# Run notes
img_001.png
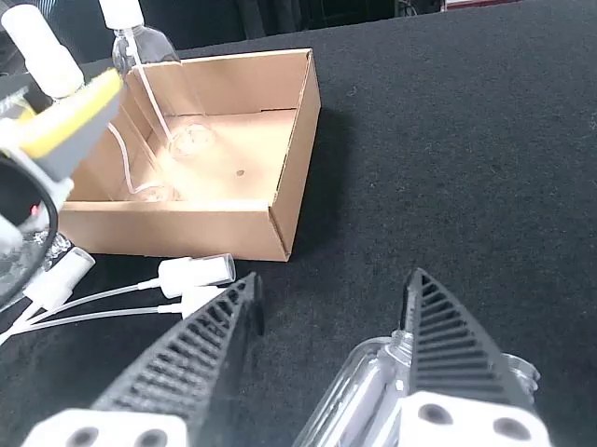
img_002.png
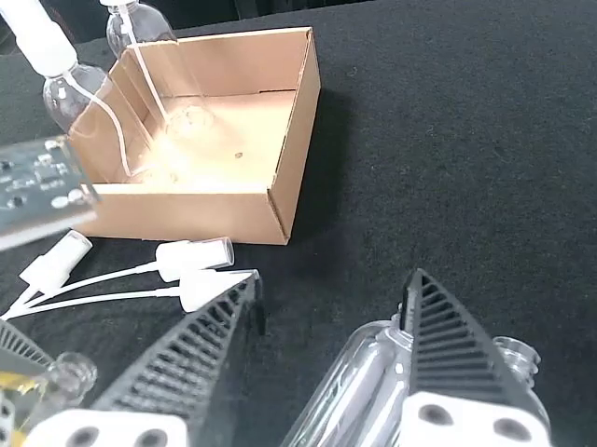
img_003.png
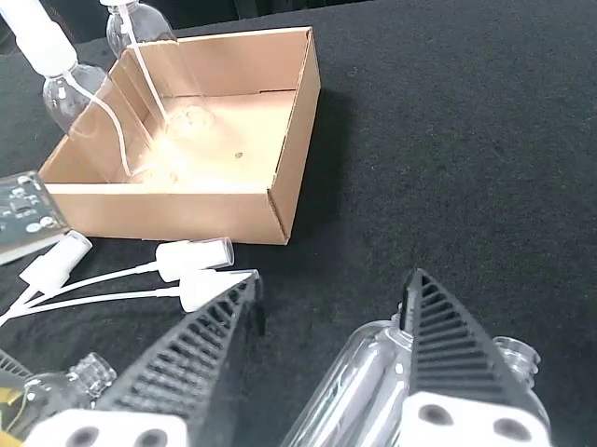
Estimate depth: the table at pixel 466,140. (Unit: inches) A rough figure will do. 12
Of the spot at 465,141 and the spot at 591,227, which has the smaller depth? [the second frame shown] spot at 591,227
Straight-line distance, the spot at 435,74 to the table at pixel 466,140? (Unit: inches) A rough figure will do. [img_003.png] 3
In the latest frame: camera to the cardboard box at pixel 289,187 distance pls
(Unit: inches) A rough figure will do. 11
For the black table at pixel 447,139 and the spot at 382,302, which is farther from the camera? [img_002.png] black table at pixel 447,139
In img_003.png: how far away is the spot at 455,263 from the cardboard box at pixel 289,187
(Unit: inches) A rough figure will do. 5
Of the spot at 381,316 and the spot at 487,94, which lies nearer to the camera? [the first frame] spot at 381,316
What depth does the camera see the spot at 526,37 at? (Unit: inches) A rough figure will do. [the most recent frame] 14
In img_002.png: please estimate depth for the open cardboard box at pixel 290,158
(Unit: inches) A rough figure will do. 11
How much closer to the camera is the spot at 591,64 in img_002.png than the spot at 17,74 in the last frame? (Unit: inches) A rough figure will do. 6
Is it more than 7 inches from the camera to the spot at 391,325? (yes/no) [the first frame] Yes
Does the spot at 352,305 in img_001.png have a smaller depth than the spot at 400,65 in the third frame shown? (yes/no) Yes
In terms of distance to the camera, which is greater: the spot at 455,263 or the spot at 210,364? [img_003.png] spot at 455,263
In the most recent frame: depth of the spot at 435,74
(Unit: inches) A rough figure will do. 14
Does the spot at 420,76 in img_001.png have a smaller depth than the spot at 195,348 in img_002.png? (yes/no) No
